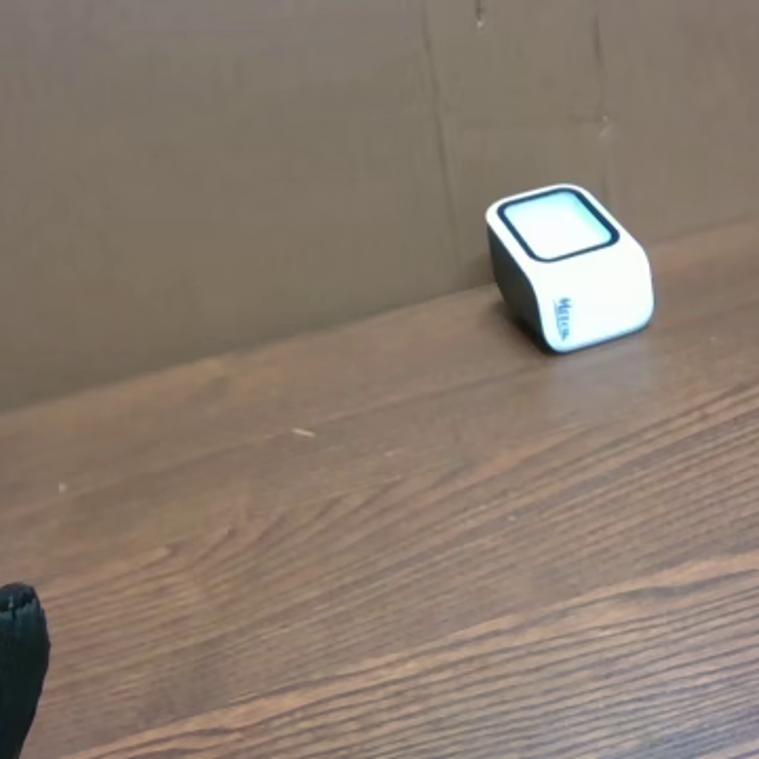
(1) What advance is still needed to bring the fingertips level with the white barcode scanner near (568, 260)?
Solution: About 0.409 meters along the axis.
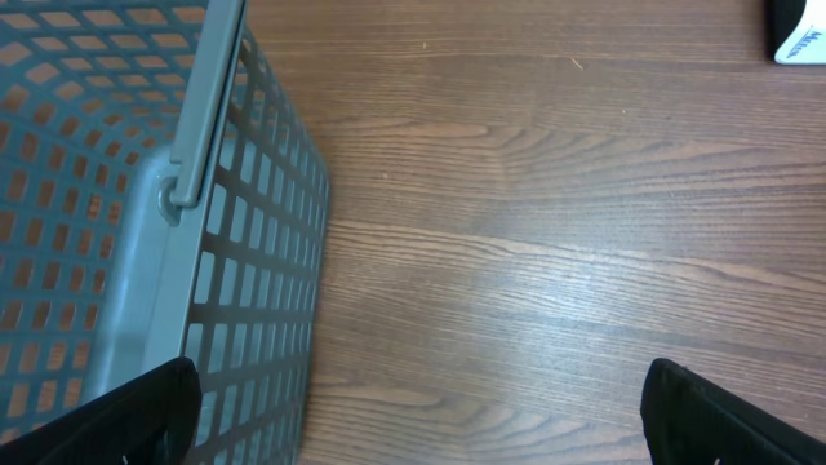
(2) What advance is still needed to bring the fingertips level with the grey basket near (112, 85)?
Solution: About 0.343 meters along the axis.
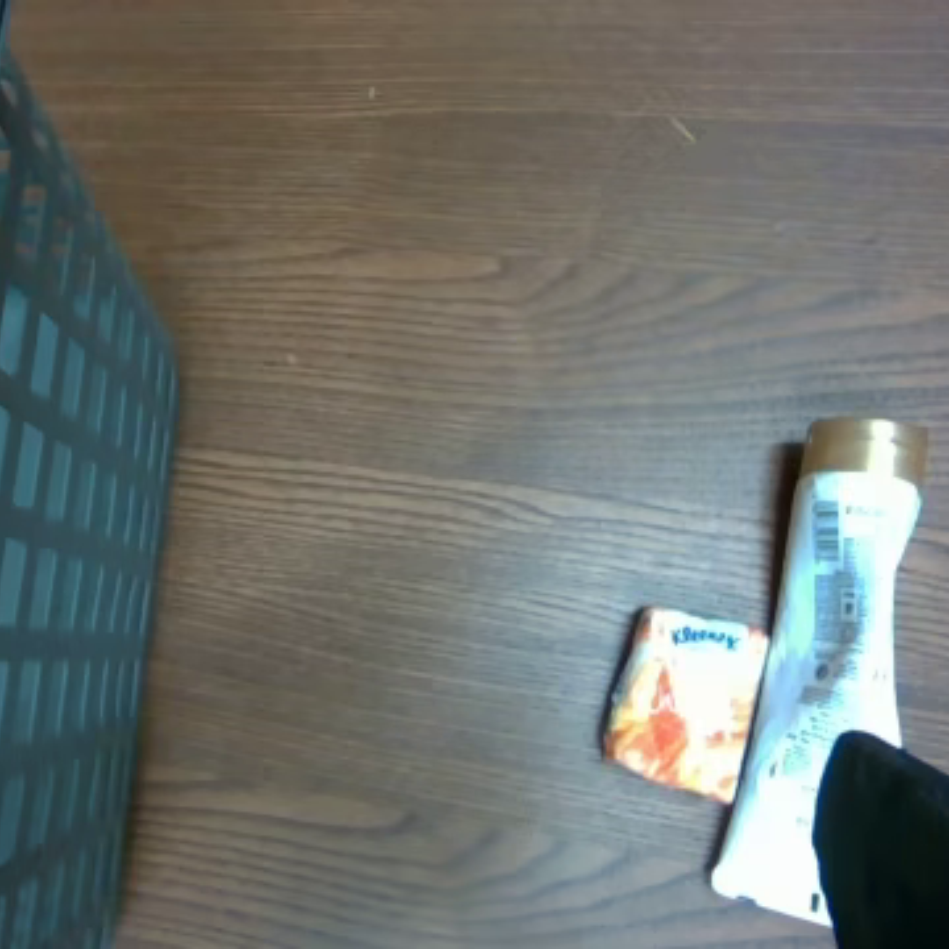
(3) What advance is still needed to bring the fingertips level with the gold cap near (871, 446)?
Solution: About 0.257 meters along the axis.
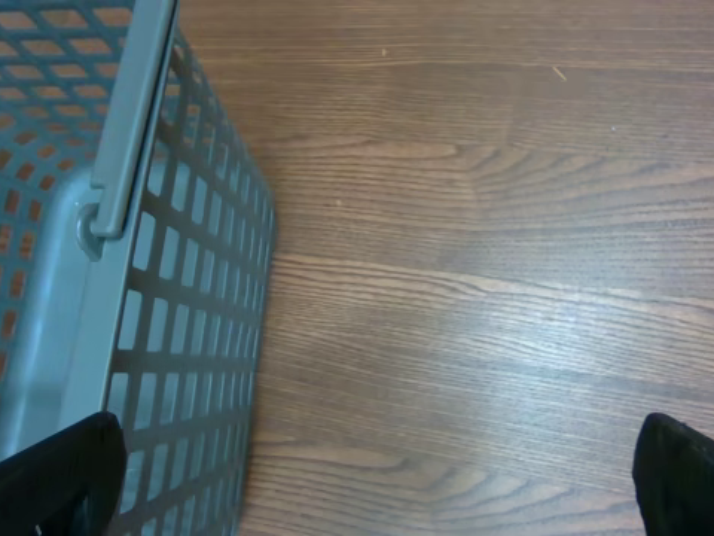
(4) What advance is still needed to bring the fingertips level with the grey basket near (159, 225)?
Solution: About 0.162 meters along the axis.
